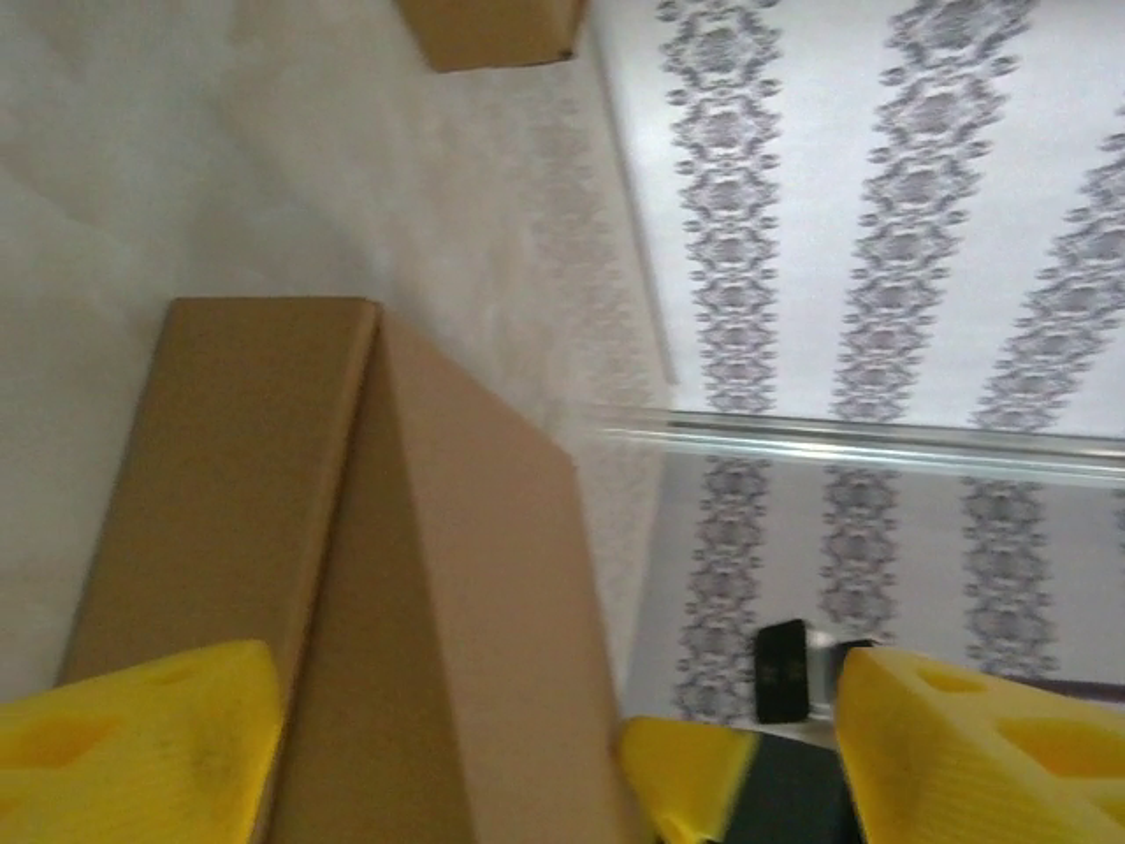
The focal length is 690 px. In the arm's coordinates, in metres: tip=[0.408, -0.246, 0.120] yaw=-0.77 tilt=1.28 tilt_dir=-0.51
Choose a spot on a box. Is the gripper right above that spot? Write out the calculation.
Box: at (352, 581)
Spot straight below the gripper: (17, 580)
Offset right in the picture: about 0.022 m
Offset up in the picture: about -0.001 m
Picture right, in the arm's axes = (cos(yaw), sin(yaw)) = (cos(-0.77), sin(-0.77)) = (0.718, -0.696)
Picture up, in the arm's axes = (-sin(yaw), cos(yaw)) = (0.696, 0.718)
Move = offset right * picture right + offset up * picture up = 0.022 * (0.718, -0.696) + (-0.001) * (0.696, 0.718) = (0.015, -0.016) m
Target = tip + move = (0.408, -0.246) + (0.015, -0.016) = (0.423, -0.262) m
Length of the move = sqrt(0.015^2 + (-0.016)^2) = 0.022 m
Lined up (within 0.02 m)? 0.022 >= 0.02, so no
